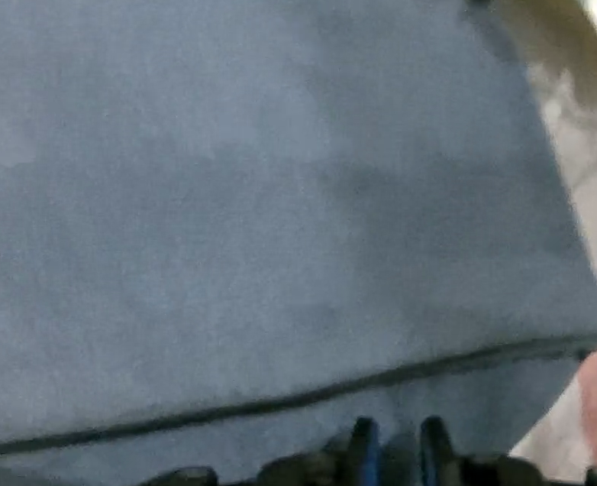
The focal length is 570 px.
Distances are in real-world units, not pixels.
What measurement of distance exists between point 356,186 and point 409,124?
3.4 centimetres

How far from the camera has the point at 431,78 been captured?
0.195 meters

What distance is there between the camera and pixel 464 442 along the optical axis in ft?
0.547

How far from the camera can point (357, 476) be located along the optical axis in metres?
0.096

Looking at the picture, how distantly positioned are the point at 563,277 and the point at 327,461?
0.489 feet

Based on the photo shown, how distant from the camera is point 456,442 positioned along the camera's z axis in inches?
6.53

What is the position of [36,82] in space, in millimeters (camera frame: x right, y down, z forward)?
(-72, -44, 135)

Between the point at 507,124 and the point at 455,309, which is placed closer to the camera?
the point at 455,309

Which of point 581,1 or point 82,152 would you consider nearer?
point 82,152

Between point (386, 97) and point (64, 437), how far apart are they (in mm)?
142

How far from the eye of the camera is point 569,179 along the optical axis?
0.727 ft

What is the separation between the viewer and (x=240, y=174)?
15.5 cm

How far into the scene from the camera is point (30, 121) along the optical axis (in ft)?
0.433

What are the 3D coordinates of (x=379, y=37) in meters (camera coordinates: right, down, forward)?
(0.026, -0.073, 0.189)

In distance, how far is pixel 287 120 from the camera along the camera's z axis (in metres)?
0.166

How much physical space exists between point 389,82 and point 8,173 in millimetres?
124

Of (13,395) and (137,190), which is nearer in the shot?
(13,395)

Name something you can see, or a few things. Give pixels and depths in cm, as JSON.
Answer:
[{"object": "blue cloth", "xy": [136, 127], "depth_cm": 14.5}]
